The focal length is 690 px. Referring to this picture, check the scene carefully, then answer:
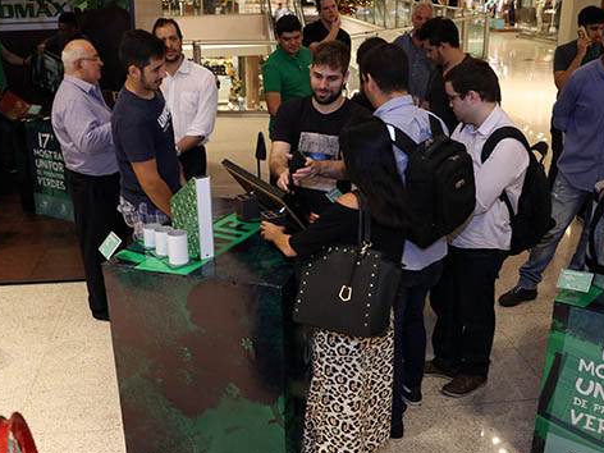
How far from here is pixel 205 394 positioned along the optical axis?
8.30 feet

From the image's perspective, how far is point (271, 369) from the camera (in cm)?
242

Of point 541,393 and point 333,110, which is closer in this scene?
point 541,393

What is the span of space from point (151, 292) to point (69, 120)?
5.74 ft

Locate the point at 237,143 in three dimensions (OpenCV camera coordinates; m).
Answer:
(-0.78, -0.99, 8.26)

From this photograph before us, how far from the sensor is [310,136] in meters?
3.42

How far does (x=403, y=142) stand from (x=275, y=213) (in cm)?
73

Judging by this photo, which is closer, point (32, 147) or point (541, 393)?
point (541, 393)

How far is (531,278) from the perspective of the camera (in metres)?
4.36

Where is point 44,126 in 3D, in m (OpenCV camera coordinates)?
(-2.13, -0.83, 5.61)

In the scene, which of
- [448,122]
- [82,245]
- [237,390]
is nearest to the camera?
[237,390]

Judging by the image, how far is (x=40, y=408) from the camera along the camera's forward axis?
10.7ft

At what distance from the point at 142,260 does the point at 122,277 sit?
105mm

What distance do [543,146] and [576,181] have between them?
92 centimetres

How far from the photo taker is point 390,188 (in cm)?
220

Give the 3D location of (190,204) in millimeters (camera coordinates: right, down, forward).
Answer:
(-408, -81, 2490)

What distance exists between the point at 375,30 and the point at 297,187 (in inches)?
371

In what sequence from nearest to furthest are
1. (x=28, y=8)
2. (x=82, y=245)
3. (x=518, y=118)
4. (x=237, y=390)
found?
(x=237, y=390) < (x=82, y=245) < (x=28, y=8) < (x=518, y=118)

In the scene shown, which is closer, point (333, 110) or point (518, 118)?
point (333, 110)

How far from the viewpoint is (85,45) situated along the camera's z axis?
383 cm

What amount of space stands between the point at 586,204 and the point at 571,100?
61 cm

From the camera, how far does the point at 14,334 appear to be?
3.98m

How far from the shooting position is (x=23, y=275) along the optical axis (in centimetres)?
478
